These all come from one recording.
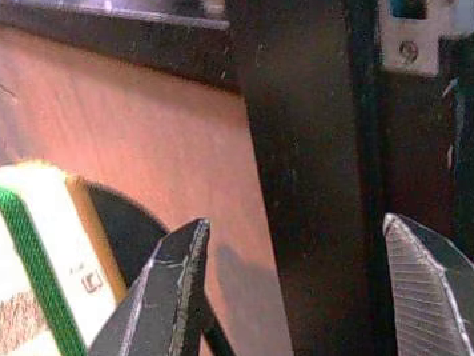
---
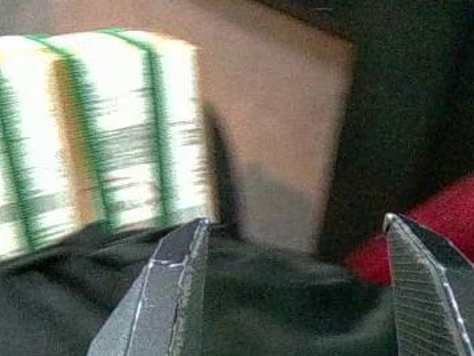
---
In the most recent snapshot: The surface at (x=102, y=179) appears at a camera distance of 39.4 centimetres.
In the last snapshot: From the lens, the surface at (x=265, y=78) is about 61.9 centimetres away.
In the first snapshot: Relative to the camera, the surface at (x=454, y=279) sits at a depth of 8.3 centimetres.
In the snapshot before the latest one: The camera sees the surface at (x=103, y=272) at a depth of 31.7 centimetres.
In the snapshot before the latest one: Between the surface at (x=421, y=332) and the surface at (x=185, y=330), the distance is 3.9 centimetres.
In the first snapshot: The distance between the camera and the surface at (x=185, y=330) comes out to 8.0 centimetres.
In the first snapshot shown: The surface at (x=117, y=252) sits 32.1 centimetres from the camera.
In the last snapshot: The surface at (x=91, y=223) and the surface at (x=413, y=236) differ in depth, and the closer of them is the surface at (x=413, y=236).
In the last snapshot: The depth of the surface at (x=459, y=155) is 38.5 centimetres.
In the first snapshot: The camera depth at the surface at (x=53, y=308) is 30.4 centimetres.
